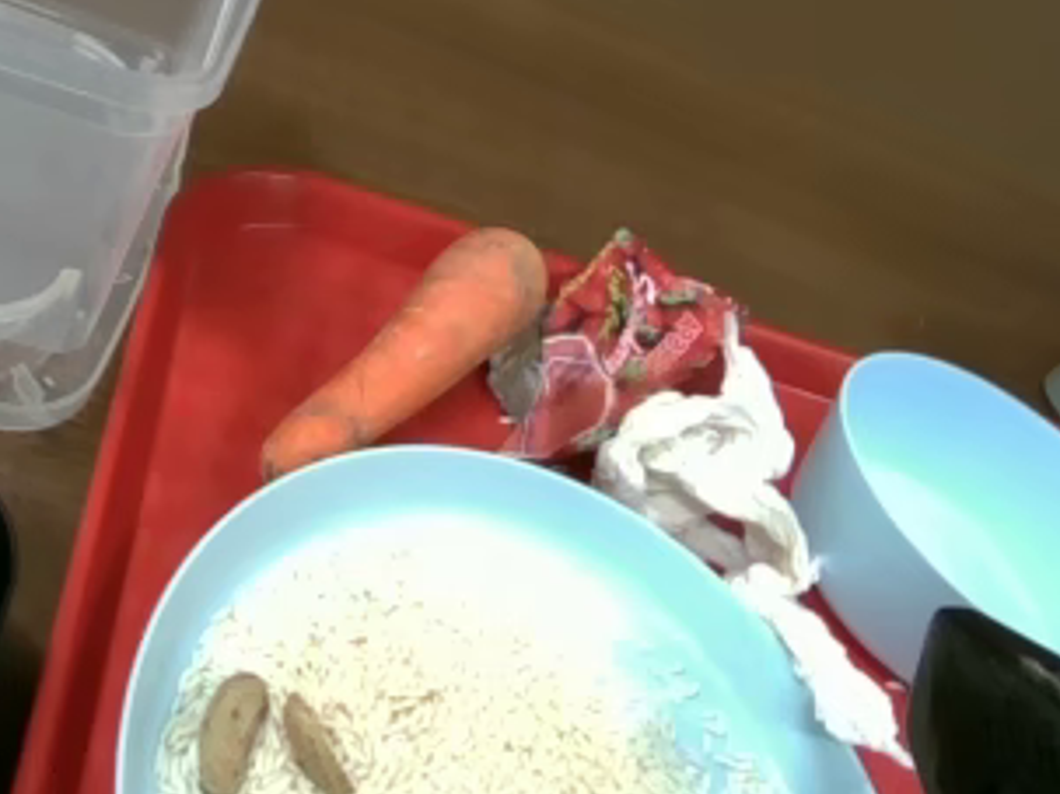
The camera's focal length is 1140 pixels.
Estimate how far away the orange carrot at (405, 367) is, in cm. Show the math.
Real span ≈ 2.5 cm
Endpoints: (374, 336), (436, 398)
Span in the image = √((436 − 374)² + (398 − 336)²) = 88 px
Depth = focal length × real span / span in the image = 1140 × 2.5 / 88 = 32.4 cm
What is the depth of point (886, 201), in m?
0.59
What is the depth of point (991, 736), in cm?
8.3
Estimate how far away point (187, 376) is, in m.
0.32
